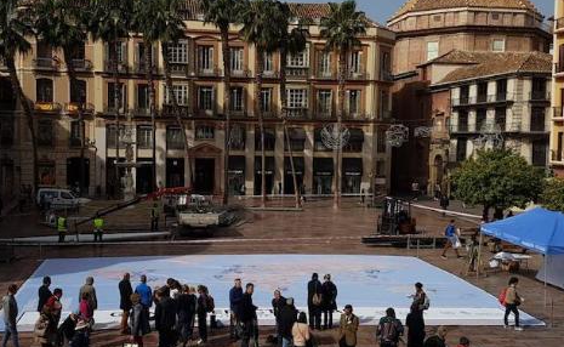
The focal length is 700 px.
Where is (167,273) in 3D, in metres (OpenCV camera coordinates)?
(-4.23, 3.71, 25.95)

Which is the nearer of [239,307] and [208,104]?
[239,307]

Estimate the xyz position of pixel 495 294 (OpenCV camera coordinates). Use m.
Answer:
(7.17, 4.05, 24.00)

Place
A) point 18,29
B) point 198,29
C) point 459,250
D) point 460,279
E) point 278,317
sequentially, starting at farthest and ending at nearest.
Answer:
point 198,29
point 18,29
point 459,250
point 460,279
point 278,317

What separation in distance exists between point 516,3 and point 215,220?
189ft

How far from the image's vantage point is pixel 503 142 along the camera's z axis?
2258 inches

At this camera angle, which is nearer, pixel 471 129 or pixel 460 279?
pixel 460 279

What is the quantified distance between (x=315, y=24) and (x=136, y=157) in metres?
20.5

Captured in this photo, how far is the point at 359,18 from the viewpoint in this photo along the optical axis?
55.4m

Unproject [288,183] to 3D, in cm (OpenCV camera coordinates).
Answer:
(55, 95, 6518)

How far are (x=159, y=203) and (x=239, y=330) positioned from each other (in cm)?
2799

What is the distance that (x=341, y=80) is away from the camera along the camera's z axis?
187 feet

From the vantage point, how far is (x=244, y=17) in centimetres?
5153

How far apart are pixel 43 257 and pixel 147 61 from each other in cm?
2918

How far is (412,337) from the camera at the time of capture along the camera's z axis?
15.9 meters

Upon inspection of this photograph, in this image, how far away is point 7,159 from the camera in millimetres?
59759

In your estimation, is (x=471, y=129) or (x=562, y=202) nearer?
(x=562, y=202)

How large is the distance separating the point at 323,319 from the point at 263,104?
45.7 m

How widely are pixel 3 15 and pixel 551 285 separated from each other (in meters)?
40.4

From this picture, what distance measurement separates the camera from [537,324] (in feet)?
66.5

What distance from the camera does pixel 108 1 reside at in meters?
53.3

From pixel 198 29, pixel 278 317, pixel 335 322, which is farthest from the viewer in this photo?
pixel 198 29

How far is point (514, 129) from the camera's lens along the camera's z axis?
59.6 meters
